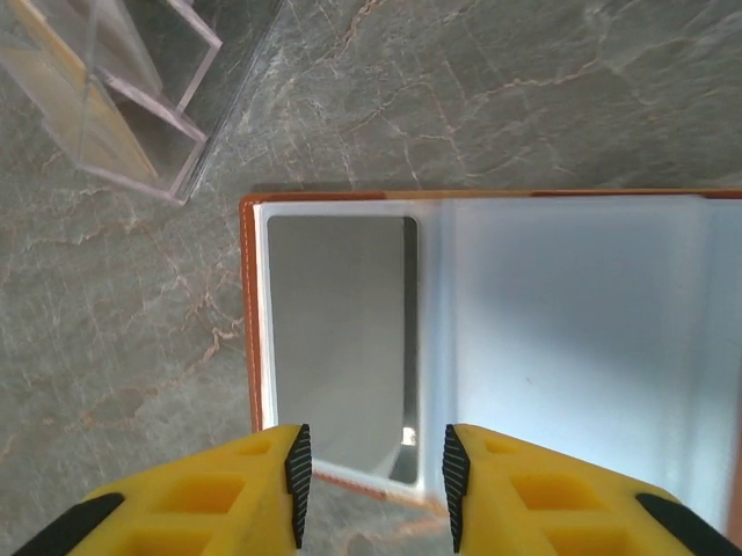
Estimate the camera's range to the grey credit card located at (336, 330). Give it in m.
0.151

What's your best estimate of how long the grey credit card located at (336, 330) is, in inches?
3.4

